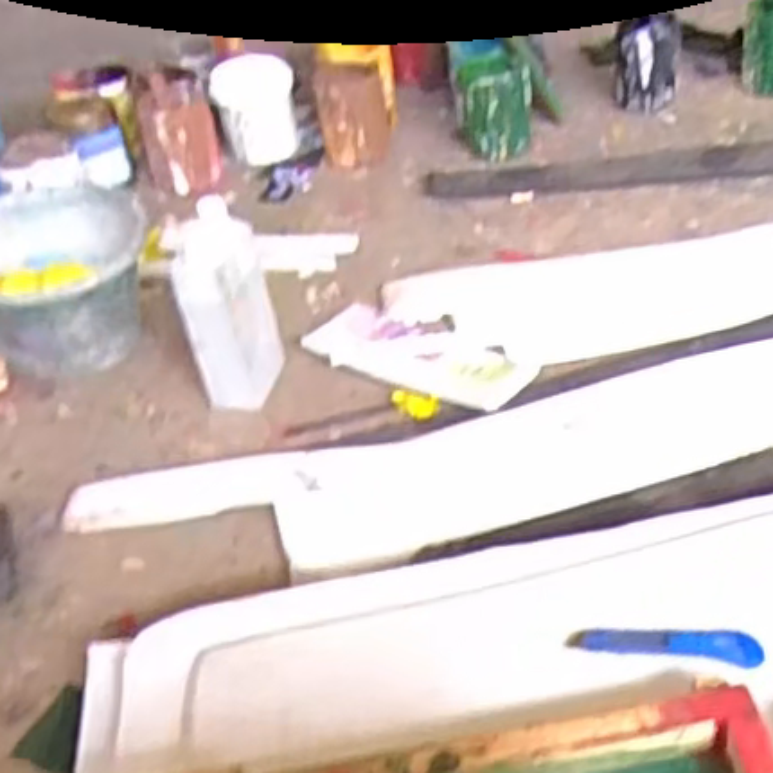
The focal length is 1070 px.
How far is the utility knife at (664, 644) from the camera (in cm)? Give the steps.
Opposite edges: (571, 634), (765, 656)
Actual size across the line of sight ≈ 15.0 cm
Apparent size = √((765 − 571)² + (656 − 634)²) = 195 px
Distance from the camera = focal length × actual size / apparent size = 1070 × 15.0 / 195 = 82.3 cm
